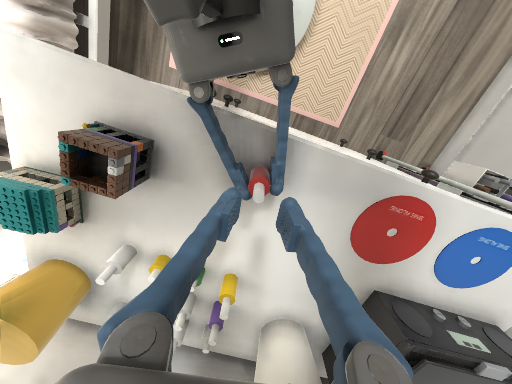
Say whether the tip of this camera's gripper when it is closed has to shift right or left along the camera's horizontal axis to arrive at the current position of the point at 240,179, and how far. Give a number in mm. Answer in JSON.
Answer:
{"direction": "left", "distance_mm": 21}

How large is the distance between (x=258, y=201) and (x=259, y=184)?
0.024 metres

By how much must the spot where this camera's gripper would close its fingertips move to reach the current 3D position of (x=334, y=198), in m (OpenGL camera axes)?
(0.106, 0.007, -0.093)

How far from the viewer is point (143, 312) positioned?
2.56 inches

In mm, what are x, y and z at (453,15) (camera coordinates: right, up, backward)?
(850, 760, -833)

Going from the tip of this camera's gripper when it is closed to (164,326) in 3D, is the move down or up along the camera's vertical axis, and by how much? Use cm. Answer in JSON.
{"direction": "down", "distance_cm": 2.7}

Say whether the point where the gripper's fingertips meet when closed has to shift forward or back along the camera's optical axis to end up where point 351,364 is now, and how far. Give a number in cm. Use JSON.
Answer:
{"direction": "back", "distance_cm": 11.3}

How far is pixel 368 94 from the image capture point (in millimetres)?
959

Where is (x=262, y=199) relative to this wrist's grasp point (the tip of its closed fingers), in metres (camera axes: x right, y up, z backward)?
(0.004, 0.008, -0.021)

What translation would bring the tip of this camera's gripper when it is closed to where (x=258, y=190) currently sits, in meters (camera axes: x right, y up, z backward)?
(0.000, 0.017, -0.023)

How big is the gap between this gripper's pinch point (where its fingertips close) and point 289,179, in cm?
9.9

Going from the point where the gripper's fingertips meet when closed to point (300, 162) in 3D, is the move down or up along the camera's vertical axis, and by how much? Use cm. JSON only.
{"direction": "up", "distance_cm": 5.4}

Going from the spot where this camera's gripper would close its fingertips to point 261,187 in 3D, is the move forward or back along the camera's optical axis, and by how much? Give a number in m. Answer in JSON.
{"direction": "forward", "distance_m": 0.031}

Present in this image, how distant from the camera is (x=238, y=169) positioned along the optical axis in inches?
8.60

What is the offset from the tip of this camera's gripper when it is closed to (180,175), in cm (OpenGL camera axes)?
(-10.5, 3.8, -8.6)

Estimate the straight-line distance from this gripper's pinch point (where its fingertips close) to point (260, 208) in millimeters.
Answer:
102

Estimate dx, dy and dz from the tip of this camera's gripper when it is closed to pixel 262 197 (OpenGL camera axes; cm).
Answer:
(0.4, 1.0, -2.0)

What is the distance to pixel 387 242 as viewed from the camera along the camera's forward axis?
0.293 metres
